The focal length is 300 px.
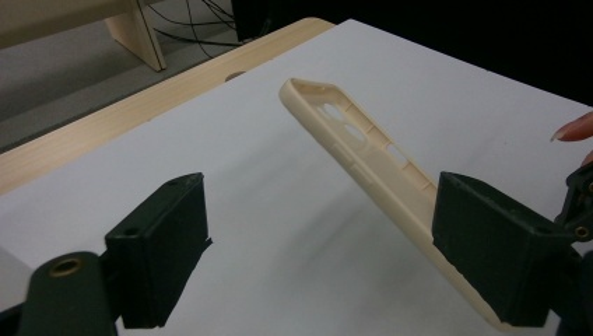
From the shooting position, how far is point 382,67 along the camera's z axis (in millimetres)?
443

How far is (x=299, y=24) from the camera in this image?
58.5cm

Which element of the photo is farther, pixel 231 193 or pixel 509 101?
pixel 509 101

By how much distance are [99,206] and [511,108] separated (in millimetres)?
480

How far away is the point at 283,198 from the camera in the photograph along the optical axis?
29.3 centimetres

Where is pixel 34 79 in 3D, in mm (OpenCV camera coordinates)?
(-1399, -477, 1607)

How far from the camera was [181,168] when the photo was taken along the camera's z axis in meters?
0.316

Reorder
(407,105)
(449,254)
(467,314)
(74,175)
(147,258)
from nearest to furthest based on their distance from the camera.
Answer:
(147,258), (449,254), (467,314), (74,175), (407,105)

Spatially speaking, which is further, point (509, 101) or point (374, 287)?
point (509, 101)

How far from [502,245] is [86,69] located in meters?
2.087

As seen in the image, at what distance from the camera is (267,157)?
1.074ft

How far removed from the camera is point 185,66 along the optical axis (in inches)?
65.54

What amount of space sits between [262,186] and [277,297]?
0.108 meters

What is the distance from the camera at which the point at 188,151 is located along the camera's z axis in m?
0.332

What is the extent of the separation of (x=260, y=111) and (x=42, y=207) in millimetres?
242

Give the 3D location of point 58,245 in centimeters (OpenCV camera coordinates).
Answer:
(-20.4, 6.6, 25.8)

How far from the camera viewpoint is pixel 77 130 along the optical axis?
0.387 metres

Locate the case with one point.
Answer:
(364, 150)
